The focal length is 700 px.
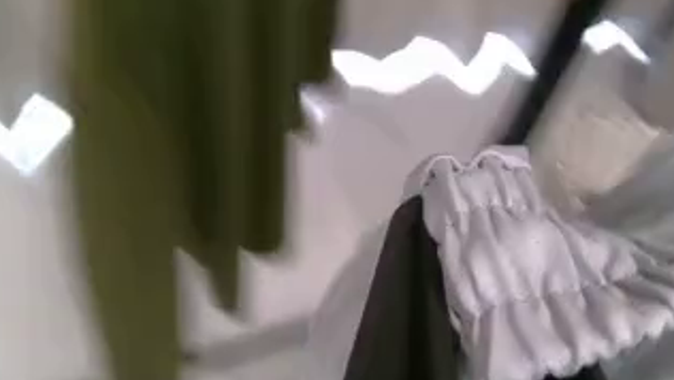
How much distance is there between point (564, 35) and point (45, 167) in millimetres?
1012

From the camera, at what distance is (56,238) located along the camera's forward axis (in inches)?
48.72

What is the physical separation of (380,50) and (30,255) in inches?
32.86

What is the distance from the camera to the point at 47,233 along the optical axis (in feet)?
4.087

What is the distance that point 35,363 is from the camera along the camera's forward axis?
108.8 centimetres

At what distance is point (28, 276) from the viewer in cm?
118.4

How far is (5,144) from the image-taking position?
4.418 ft

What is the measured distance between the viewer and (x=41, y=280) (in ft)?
3.883

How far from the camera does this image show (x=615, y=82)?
1.771 metres

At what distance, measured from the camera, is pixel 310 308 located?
121.4 centimetres

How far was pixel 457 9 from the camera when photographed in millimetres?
1566

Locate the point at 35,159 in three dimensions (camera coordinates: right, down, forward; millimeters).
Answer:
(-565, -56, 1349)

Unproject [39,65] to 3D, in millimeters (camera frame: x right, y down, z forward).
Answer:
(-522, -219, 1274)

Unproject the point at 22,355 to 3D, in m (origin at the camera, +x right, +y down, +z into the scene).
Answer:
(-0.487, 0.260, 1.096)
